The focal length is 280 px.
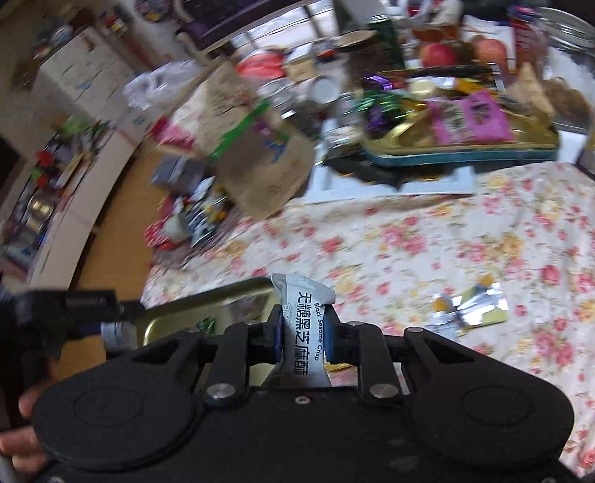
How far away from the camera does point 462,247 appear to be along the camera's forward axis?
0.922 ft

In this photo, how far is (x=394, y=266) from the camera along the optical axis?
30.9 cm

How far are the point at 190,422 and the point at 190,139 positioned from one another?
37.3 centimetres

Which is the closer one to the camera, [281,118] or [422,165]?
[422,165]

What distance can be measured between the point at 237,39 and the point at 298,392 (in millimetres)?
3021

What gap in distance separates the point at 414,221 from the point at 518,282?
149 mm

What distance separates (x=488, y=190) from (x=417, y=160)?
0.326ft

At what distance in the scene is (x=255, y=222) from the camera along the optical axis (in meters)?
0.419

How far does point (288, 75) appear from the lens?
0.509 meters

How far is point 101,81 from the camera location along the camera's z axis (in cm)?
148.9

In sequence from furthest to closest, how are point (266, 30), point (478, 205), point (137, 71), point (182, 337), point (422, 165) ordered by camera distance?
1. point (266, 30)
2. point (137, 71)
3. point (422, 165)
4. point (478, 205)
5. point (182, 337)

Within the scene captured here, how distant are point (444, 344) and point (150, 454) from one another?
0.276ft

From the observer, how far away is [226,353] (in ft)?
0.241

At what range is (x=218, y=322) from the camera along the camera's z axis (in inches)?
14.57

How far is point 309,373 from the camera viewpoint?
0.363 feet

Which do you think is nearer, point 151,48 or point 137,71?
point 151,48

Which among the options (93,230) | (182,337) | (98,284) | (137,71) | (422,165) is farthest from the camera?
(137,71)

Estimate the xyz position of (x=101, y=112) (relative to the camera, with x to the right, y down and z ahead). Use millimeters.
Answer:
(-1604, -1046, 1562)

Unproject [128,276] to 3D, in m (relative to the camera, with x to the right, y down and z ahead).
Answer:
(-0.811, 0.148, 1.087)

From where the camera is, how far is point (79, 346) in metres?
1.051

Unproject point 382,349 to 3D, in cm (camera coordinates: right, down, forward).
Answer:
(2.3, 3.2, 7.7)

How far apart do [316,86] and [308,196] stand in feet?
0.641

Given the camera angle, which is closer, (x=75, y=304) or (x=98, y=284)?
(x=75, y=304)
